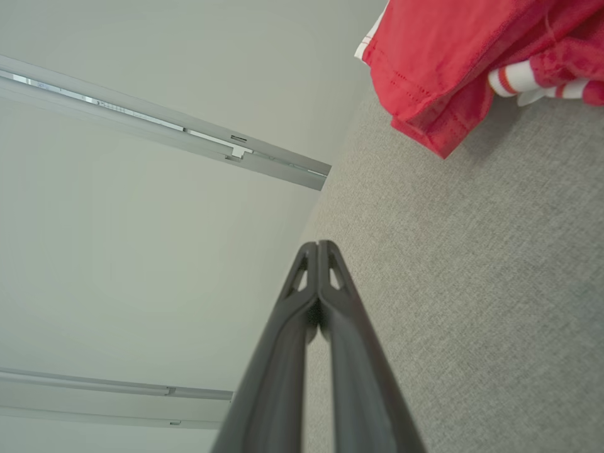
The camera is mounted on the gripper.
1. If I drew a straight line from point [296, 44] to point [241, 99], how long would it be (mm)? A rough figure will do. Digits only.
155
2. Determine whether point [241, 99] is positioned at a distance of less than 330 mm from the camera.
No
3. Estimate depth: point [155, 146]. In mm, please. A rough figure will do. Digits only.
665
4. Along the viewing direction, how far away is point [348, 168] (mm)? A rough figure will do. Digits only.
358
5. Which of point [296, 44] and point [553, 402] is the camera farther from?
point [296, 44]
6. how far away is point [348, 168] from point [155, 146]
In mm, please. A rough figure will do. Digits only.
488
